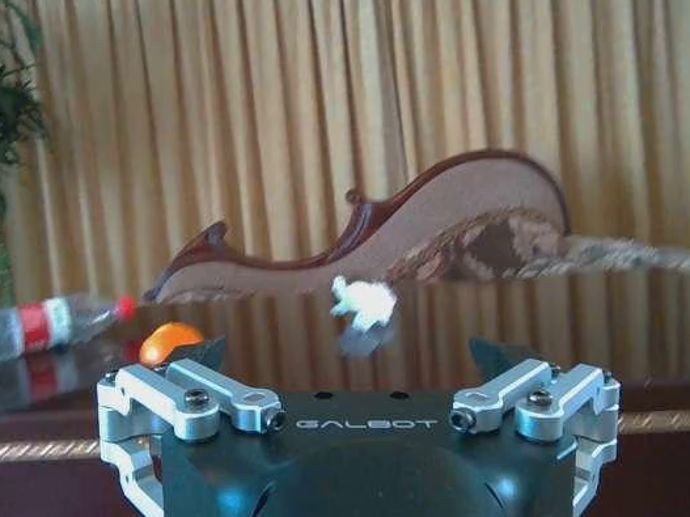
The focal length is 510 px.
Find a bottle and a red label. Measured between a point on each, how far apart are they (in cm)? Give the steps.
Bottle: pixel (5, 333), depth ≈ 60.9 cm
Red label: pixel (34, 322), depth ≈ 63.4 cm
Gap in the image plane ≈ 2.3 cm
Depth gap = 63.4 − 60.9 = 2.5 cm
Distance = √(gap in the image plane² + depth gap²) = √(2.3² + 2.5²) = 3.4 cm
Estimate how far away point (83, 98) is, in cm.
259.9
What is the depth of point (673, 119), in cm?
241.7
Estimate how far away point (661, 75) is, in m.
2.406
